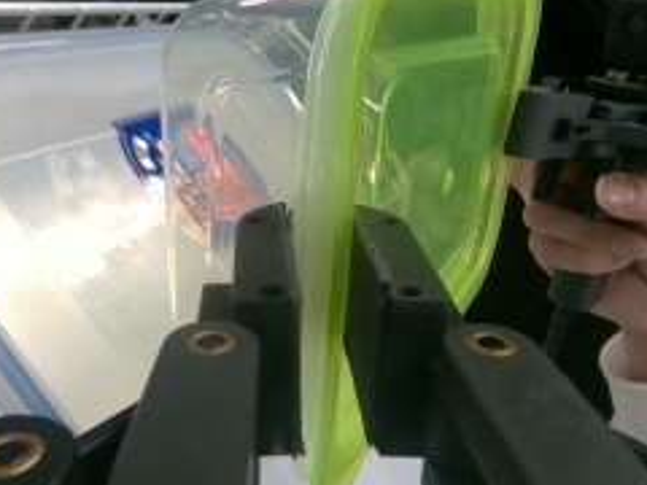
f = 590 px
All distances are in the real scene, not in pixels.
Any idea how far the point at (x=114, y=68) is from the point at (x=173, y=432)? Roughly 160 millimetres.
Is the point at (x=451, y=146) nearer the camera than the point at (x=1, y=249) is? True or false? False.
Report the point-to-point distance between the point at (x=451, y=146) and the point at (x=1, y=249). Roughly 147 millimetres.
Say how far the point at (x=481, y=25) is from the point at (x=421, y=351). Roughly 144 millimetres.
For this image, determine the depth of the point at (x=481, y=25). Roughly 194 millimetres.
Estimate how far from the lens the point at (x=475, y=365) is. Roughly 73 millimetres.
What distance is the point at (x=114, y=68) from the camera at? Roughly 189 millimetres.
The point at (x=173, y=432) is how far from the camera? Roughly 58 millimetres.
